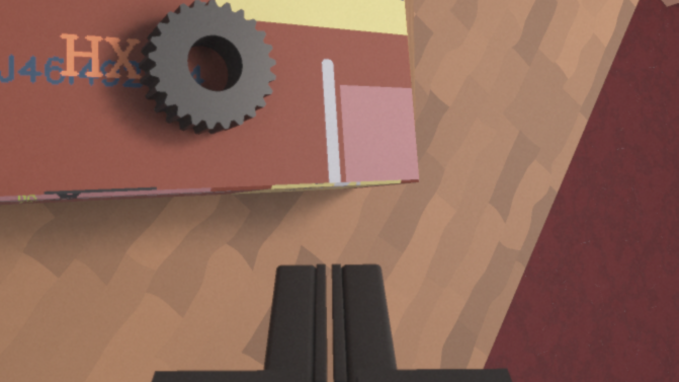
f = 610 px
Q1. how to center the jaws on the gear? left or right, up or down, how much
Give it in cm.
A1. Left by 2.2 centimeters, up by 2.9 centimeters.

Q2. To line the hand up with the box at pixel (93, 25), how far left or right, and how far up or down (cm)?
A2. Left by 5.0 centimeters, up by 3.4 centimeters.

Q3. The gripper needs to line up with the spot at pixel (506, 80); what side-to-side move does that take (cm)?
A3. Right by 6.8 centimeters.

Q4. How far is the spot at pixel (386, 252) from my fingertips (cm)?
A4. 10.3 centimeters.

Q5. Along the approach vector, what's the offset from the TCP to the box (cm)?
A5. 4.9 centimeters.

